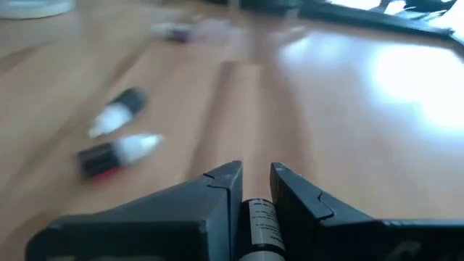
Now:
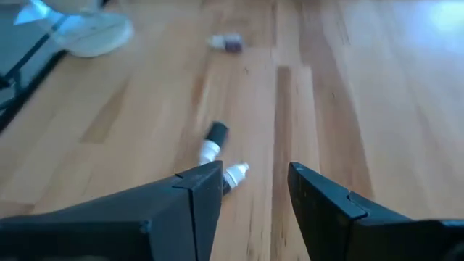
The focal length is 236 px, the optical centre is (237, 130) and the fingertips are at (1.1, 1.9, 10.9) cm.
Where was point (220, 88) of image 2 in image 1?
[151, 68]
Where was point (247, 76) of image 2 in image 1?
[187, 63]
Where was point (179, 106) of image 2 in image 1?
[94, 75]
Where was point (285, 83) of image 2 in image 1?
[229, 74]
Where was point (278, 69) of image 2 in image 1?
[224, 63]
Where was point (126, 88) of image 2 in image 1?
[38, 49]
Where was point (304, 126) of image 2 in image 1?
[241, 111]
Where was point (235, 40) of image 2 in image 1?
[183, 30]
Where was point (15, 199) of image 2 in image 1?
out of view
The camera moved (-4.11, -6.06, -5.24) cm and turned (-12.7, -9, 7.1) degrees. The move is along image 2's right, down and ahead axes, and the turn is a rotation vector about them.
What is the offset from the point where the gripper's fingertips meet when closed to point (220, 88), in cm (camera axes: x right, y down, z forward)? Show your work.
Same point in image 1: (151, 68)
Lens distortion: small
Corrected for the turn = (151, 68) rotated by (12.7, 9, -7.1) degrees = (176, 22)
Shift in y = 22 - 88 = -66 px
Pixels from centre = 22 - 130 = -108 px
Depth = (focal length × move down - pixels from centre × move ahead) / shift = (236 × (-6.06) - (-108) × (-5.24)) / (-66) = (-1430.16 - 565.92) / (-66) = -1996.08 / (-66) = 30.2 cm
Right of the camera = (x - centre x) × depth / focal length = (220 - 237) × 30.2 / 236 = -2.2 cm
Down from the camera = (y - centre y) × depth / focal length = (88 - 130) × 30.2 / 236 = -5.4 cm
Offset = (right, down, depth) - fingertips = (-2.2, -5.4, 30.2) - (1.1, 1.9, 10.9) = (-3.3, -7.3, 19.3) cm
Between the fingers? no
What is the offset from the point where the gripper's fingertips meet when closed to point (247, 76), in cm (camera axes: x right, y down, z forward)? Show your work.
Same point in image 1: (187, 63)
Lens distortion: small
Corrected for the turn = (187, 63) rotated by (12.7, 9, -7.1) degrees = (210, 9)
Shift in y = 9 - 76 = -67 px
Pixels from centre = 9 - 130 = -121 px
Depth = (focal length × move down - pixels from centre × move ahead) / shift = (236 × (-6.06) - (-121) × (-5.24)) / (-67) = (-1430.16 - 634.04) / (-67) = -2064.2 / (-67) = 30.8 cm
Right of the camera = (x - centre x) × depth / focal length = (247 - 237) × 30.8 / 236 = 1.3 cm
Down from the camera = (y - centre y) × depth / focal length = (76 - 130) × 30.8 / 236 = -7.0 cm
Offset = (right, down, depth) - fingertips = (1.3, -7.0, 30.8) - (1.1, 1.9, 10.9) = (0.2, -8.9, 19.9) cm
Between the fingers? no
